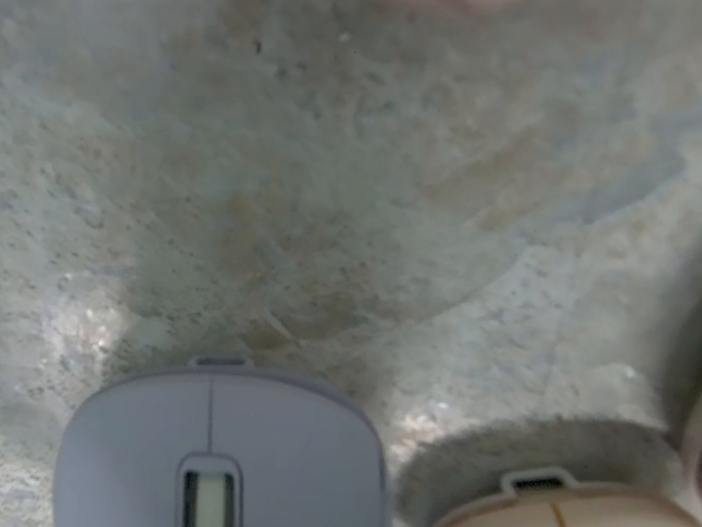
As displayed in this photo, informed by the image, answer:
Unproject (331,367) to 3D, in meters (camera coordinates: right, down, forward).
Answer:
(-0.004, 0.019, 0.095)

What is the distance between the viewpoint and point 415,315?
9.4 centimetres

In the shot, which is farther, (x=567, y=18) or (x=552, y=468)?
(x=552, y=468)

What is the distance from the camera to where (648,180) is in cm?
9.1

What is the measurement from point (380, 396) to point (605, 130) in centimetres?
5.4

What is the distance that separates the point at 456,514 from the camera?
10.9 centimetres

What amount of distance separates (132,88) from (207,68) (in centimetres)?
1.2

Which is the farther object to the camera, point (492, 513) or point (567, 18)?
point (492, 513)

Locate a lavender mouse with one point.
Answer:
(288,506)

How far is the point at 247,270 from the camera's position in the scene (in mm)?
86

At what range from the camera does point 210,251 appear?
84 millimetres

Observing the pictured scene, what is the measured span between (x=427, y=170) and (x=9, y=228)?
0.238 ft

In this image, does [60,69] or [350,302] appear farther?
[350,302]

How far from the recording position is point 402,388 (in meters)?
0.099

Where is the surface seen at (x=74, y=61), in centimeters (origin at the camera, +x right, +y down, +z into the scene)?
(-4.3, -3.0, 7.1)

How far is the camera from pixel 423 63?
8.0 cm

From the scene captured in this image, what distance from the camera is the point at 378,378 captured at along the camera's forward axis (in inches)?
3.84

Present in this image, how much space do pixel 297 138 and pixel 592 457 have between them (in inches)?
3.26
